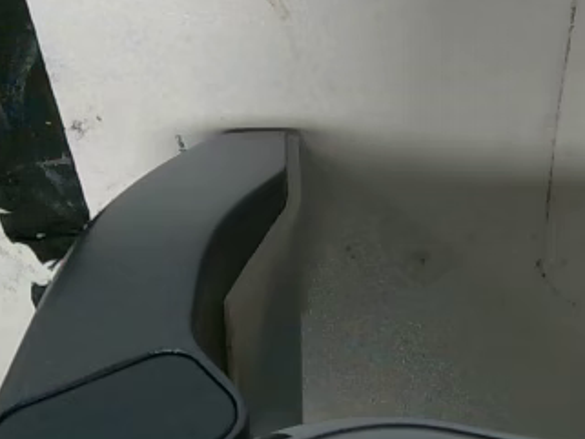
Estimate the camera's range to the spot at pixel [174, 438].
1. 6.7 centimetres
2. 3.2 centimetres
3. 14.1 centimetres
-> 1.
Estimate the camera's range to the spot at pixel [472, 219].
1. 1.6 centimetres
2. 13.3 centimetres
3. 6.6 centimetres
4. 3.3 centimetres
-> 2.
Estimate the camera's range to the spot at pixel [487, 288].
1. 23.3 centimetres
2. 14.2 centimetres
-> 2.
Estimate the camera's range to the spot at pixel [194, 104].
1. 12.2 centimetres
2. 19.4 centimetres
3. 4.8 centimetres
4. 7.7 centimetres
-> 1.
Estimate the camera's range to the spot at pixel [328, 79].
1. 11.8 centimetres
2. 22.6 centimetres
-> 1.
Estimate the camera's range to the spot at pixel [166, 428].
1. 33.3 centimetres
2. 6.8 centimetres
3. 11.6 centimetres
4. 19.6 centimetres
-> 2.
